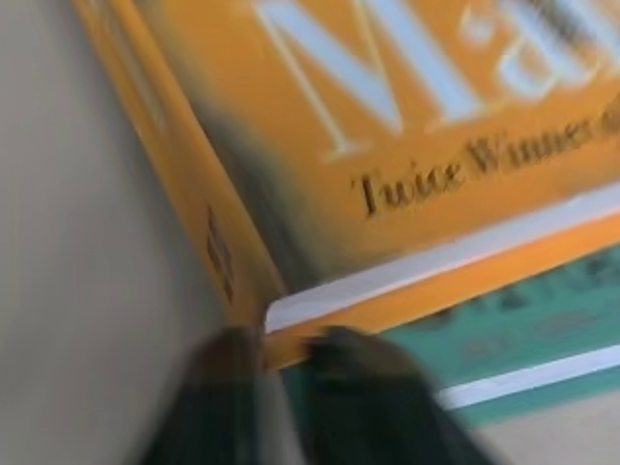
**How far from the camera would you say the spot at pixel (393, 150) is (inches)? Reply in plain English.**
Seen from the camera, the spot at pixel (393, 150) lies at a depth of 5.1 in.

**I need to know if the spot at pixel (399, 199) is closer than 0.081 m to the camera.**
no

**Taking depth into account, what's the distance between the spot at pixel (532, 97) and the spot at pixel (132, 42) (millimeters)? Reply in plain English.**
The straight-line distance between the spot at pixel (532, 97) and the spot at pixel (132, 42) is 71 mm.

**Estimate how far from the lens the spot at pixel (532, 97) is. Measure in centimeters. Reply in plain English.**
The range from the camera to the spot at pixel (532, 97) is 14.3 cm.

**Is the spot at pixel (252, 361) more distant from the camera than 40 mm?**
yes

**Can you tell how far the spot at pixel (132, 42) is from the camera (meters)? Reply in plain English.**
The spot at pixel (132, 42) sits 0.139 m from the camera.

